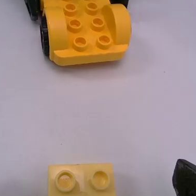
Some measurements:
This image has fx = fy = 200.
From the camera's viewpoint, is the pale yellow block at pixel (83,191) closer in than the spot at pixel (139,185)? yes
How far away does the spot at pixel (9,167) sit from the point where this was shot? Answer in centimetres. 10.9 centimetres
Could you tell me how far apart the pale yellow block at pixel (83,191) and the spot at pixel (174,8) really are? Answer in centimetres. 18.7 centimetres
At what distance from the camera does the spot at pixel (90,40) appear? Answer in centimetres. 13.8 centimetres
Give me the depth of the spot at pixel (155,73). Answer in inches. 6.4 inches
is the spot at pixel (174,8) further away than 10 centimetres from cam yes
